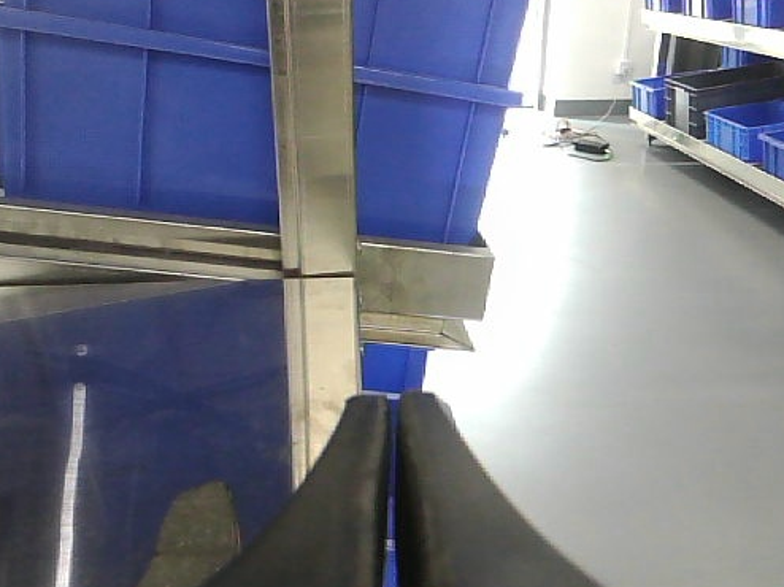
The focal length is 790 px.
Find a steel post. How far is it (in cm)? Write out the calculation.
Position in the image: (310, 92)
Edges: (279, 194), (355, 192)
Size in the image = √((355 − 279)² + (194 − 192)²) = 76 px
Real size ≈ 6.2 cm
Distance from the camera = focal length × real size ÷ size in the image = 790 × 6.2 ÷ 76 = 64.4 cm
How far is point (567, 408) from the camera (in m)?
2.052
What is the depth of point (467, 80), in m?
0.716
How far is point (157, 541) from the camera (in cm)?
34.1
